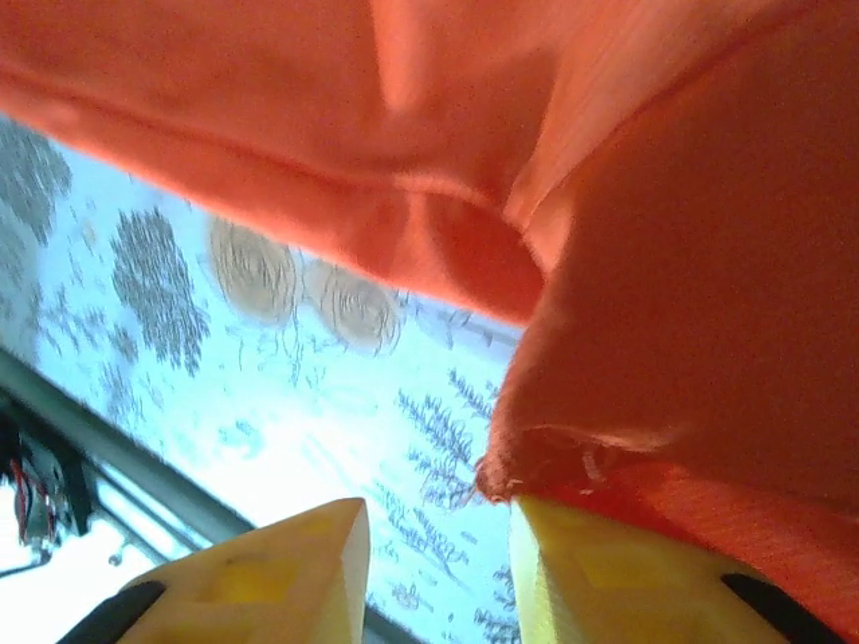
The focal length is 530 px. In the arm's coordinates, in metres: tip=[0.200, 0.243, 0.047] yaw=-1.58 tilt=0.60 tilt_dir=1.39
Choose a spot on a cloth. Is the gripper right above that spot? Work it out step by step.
Cloth: pixel (622, 177)
Spot straight below the gripper: (525, 429)
Error right in the picture ~ 0.021 m
Error up in the picture ~ 0.058 m
Picture right, in the arm's axes = (cos(yaw), sin(yaw)) = (cos(-1.58), sin(-1.58)) = (-0.009, -1.000)
Picture up, in the arm's axes = (-sin(yaw), cos(yaw)) = (1.000, -0.009)
Move = error right * picture right + error up * picture up = 0.021 * (-0.009, -1.000) + 0.058 * (1.000, -0.009) = (0.058, -0.022) m
New position = tip + move = (0.200, 0.243) + (0.058, -0.022) = (0.258, 0.221) m
Length of the move = sqrt(0.058**2 + (-0.022)**2) = 0.062 m
Lined up (within 0.02 m)? 0.062 >= 0.02, so no
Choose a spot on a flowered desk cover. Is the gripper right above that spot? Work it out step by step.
Flowered desk cover: pixel (299, 385)
Spot straight below the gripper: (525, 429)
Error right in the picture ~ -0.075 m
Error up in the picture ~ -0.009 m, after correcting for the viewing angle (in raw pixels, the point is above the landing spot)
Picture right, in the arm's axes = (cos(yaw), sin(yaw)) = (cos(-1.58), sin(-1.58)) = (-0.009, -1.000)
Picture up, in the arm's axes = (-sin(yaw), cos(yaw)) = (1.000, -0.009)
Move = error right * picture right + error up * picture up = -0.075 * (-0.009, -1.000) + (-0.009) * (1.000, -0.009) = (-0.008, 0.075) m
New position = tip + move = (0.200, 0.243) + (-0.008, 0.075) = (0.192, 0.318) m
Length of the move = sqrt((-0.008)**2 + 0.075**2) = 0.075 m
Lined up (within 0.02 m)? 0.075 >= 0.02, so no
